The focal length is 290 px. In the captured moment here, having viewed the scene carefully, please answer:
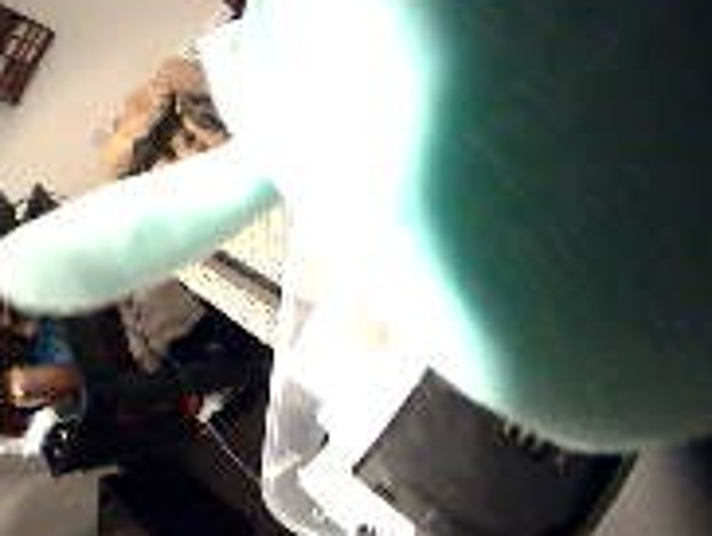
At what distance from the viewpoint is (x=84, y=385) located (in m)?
0.429

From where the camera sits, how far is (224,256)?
0.950m

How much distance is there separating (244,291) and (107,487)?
46.60 inches

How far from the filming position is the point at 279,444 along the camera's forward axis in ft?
0.707

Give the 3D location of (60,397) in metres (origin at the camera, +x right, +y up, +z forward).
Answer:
(-0.611, -0.275, 0.391)

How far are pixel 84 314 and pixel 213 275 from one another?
0.381 metres

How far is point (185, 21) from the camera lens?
1.664 m

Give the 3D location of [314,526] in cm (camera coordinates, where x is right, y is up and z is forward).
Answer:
(-2.5, -21.4, 19.2)

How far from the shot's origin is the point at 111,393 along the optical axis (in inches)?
18.55

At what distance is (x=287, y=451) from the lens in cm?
23.0

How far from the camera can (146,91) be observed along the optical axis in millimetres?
610

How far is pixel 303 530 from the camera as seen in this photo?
187 millimetres

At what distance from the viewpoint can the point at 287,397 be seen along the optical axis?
0.735 ft

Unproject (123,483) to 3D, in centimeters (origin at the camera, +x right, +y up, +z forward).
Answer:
(-99.8, -97.7, 85.2)

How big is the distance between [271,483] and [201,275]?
652mm
